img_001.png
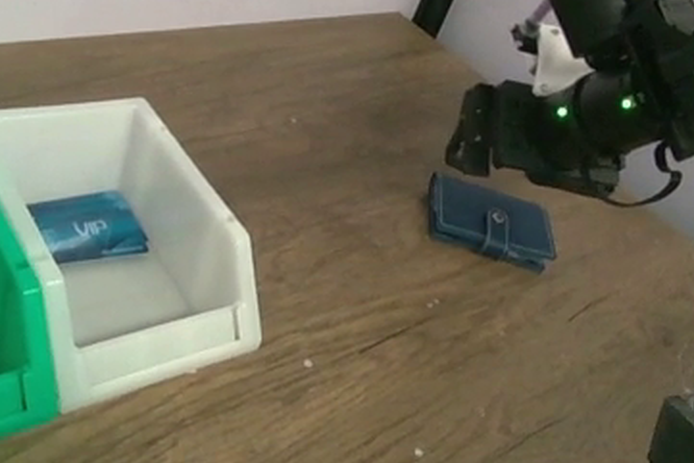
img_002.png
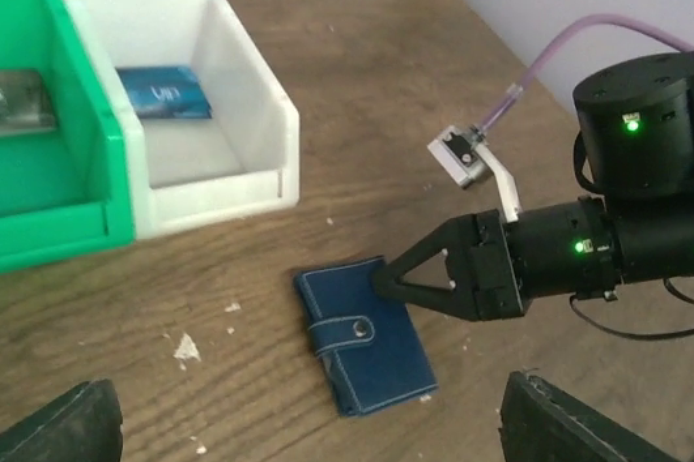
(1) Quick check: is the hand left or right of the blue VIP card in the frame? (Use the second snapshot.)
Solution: right
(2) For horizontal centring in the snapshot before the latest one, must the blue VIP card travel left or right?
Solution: right
